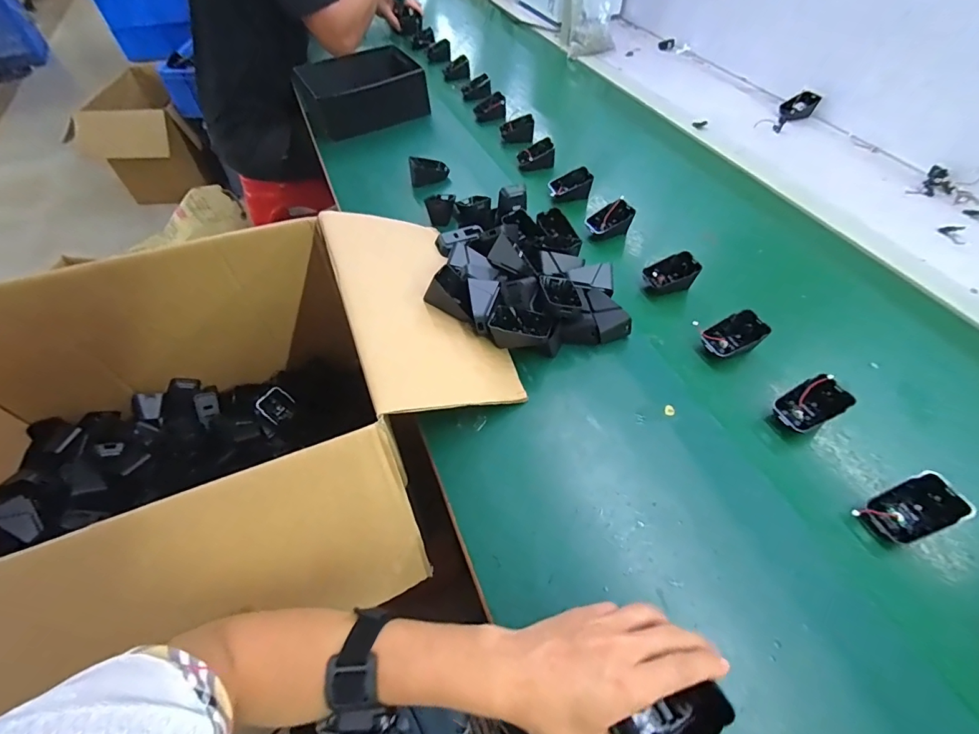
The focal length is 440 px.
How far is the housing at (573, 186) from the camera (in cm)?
73.9
